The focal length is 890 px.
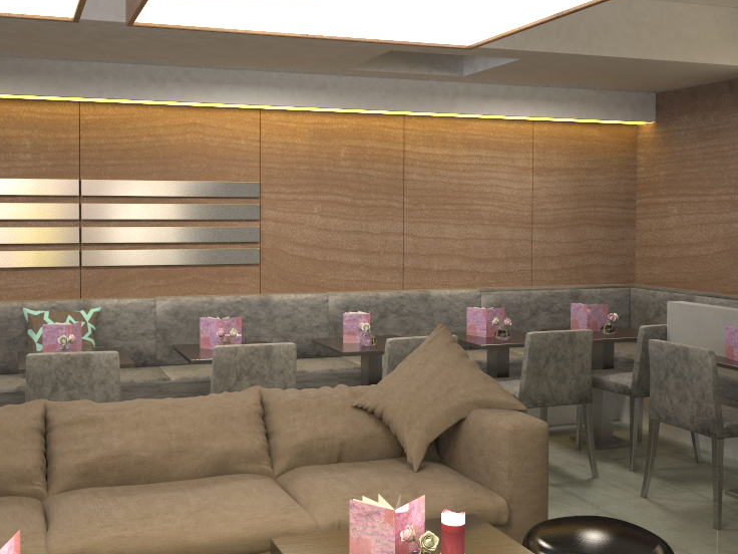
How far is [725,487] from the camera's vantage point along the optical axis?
4527mm

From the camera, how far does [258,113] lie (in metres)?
5.36

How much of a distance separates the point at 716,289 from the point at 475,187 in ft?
5.40

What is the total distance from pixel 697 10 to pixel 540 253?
190 centimetres

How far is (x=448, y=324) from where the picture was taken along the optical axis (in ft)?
18.9

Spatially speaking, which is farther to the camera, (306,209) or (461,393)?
(306,209)

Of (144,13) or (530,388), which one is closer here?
(144,13)

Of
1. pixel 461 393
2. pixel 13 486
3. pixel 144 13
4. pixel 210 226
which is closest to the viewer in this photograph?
pixel 144 13

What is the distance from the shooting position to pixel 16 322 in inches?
187

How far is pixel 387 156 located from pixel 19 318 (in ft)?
8.07

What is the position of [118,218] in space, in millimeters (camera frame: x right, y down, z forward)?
(-1455, -341, 5069)

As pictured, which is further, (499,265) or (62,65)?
(499,265)

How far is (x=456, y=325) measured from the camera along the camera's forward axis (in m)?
5.78

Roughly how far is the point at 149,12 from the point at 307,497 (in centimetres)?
164

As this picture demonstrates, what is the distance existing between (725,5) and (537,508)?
3280 mm

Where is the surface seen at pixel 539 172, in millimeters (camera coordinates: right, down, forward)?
(1170, -721, 6145)

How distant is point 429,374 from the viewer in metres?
3.35

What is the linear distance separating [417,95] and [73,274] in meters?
2.36

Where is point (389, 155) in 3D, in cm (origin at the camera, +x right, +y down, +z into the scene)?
(13, -79, 571)

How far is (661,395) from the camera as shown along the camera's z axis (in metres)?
4.21

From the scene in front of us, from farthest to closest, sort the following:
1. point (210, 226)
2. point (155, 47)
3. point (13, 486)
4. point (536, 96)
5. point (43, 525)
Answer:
1. point (536, 96)
2. point (210, 226)
3. point (155, 47)
4. point (13, 486)
5. point (43, 525)

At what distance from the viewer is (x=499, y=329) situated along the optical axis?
16.2 ft

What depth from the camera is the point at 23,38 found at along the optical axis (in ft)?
13.5
